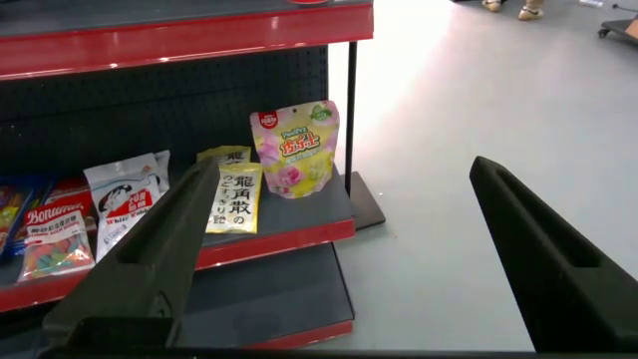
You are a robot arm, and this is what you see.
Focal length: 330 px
Which would the camera see as farther away: the point at x=213, y=23 or the pale green bag at pixel x=295, y=149?
[1] the point at x=213, y=23
[2] the pale green bag at pixel x=295, y=149
[2] the pale green bag at pixel x=295, y=149
Camera distance of the point at x=339, y=248?
[1] 92.1 in
[2] 48.2 in
[2] 48.2 in
Based on this photo, what's the distance between the pale green bag at pixel x=295, y=149 and the point at x=339, y=248?
[1] 45.1 in
[2] 14.9 in
[3] 26.0 in
[4] 8.6 in
[3] 26.0 in
Depth-wise, the point at x=450, y=74 or the point at x=318, y=271: which comes first?
[1] the point at x=450, y=74
[2] the point at x=318, y=271
[2] the point at x=318, y=271
Quick check: how far is the point at x=318, y=271 from the point at x=213, y=23?
[1] 22.0 in
[2] 14.3 in
[3] 34.0 in
[4] 52.5 in
[3] 34.0 in
How far does the point at x=478, y=145 lie from the point of view of this shot?
[1] 64.5 in
[2] 30.7 in
[1] 64.5 in
The point at x=159, y=19 vs the point at x=113, y=235, which is nearer the lens?
[1] the point at x=159, y=19
[2] the point at x=113, y=235
[1] the point at x=159, y=19
